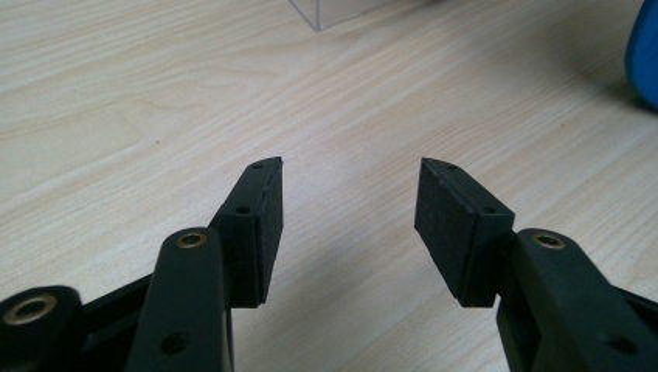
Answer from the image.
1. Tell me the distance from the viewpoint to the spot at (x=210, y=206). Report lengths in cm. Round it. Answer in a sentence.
Relative to the camera, the spot at (x=210, y=206) sits at a depth of 14 cm.
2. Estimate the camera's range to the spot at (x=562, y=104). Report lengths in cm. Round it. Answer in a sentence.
From the lens, the spot at (x=562, y=104) is about 17 cm away.
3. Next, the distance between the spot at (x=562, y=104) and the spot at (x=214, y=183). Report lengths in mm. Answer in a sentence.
The direct distance between the spot at (x=562, y=104) and the spot at (x=214, y=183) works out to 178 mm.
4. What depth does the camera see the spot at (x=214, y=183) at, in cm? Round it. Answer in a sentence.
The depth of the spot at (x=214, y=183) is 14 cm.
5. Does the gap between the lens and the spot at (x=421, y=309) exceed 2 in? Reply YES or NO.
YES
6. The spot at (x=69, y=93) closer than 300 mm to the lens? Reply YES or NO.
YES
